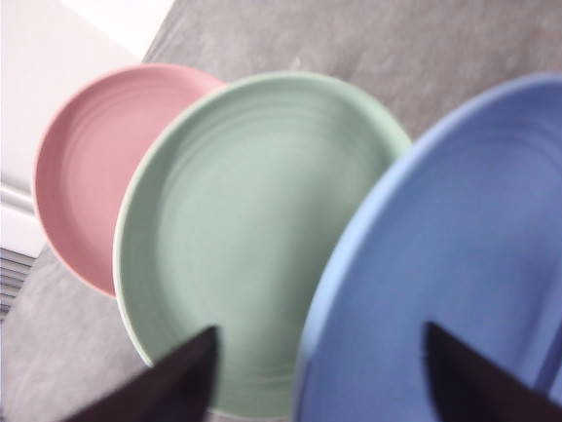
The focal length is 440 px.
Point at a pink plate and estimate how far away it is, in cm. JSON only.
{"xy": [98, 138], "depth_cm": 35.0}
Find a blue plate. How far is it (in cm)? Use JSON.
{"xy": [488, 236], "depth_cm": 15.8}
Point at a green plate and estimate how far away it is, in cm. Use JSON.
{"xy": [241, 200], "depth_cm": 24.4}
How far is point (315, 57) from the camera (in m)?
0.492
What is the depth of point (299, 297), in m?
0.274
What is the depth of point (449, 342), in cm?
10.6
